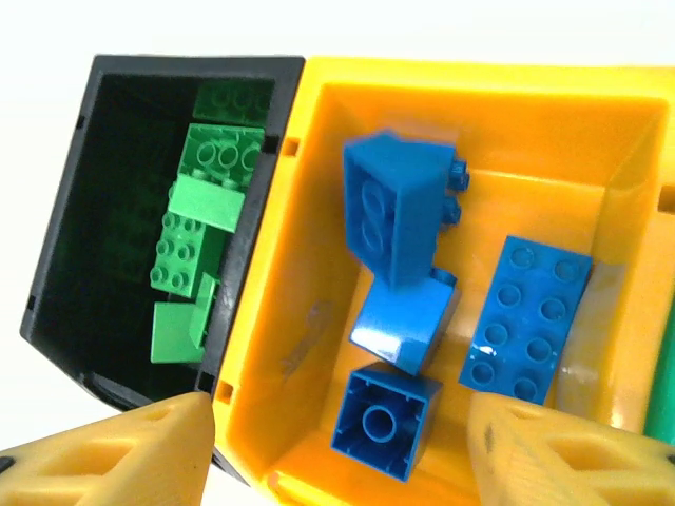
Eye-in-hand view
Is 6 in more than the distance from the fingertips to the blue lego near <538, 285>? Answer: yes
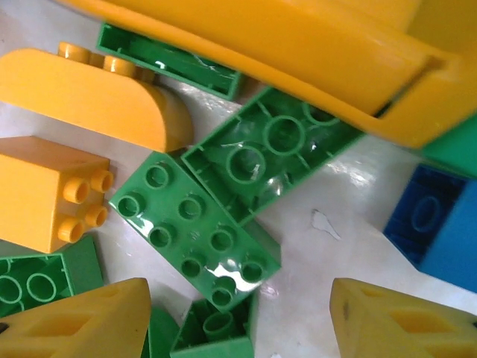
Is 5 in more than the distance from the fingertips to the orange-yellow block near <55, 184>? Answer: yes
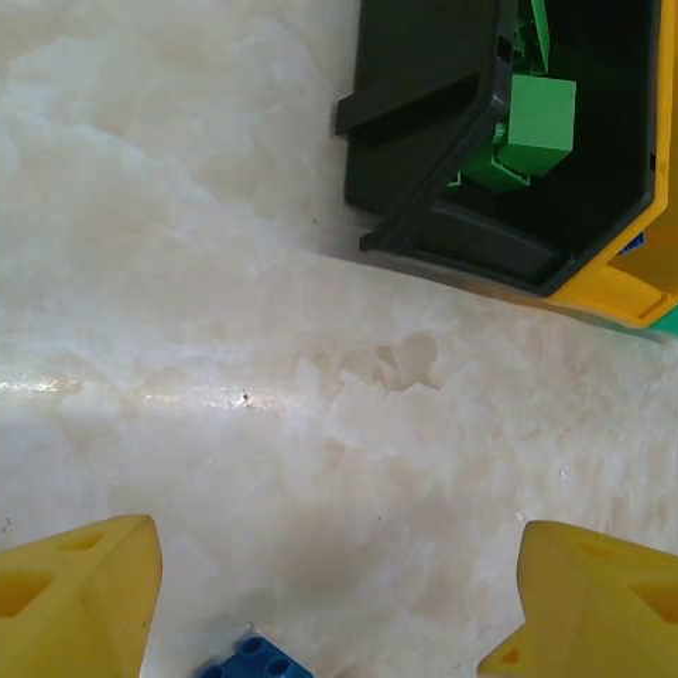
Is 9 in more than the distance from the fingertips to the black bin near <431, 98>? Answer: yes
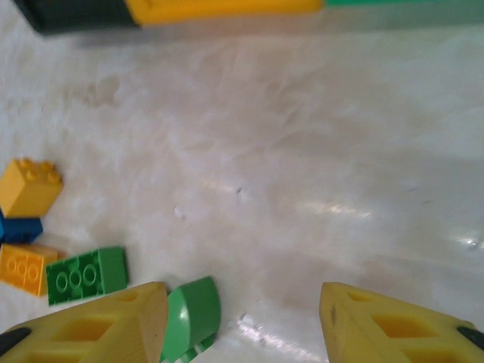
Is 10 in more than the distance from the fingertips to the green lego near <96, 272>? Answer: yes
